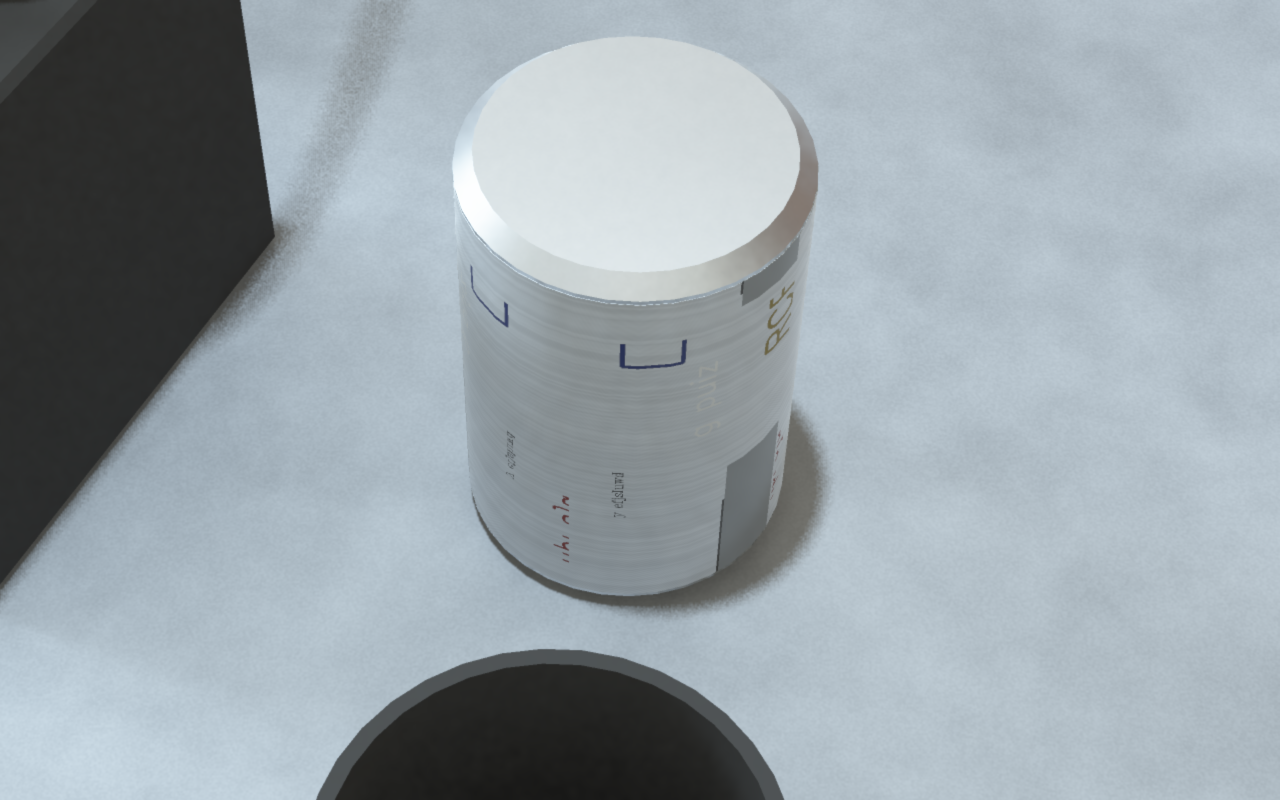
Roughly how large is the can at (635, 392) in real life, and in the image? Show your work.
Physical size ≈ 12.6 cm
Edges: (635, 36), (635, 595)
Size in pixels = 595 - 36 = 559 px
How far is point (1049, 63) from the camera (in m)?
0.643
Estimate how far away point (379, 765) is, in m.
0.395
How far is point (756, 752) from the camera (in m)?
0.387
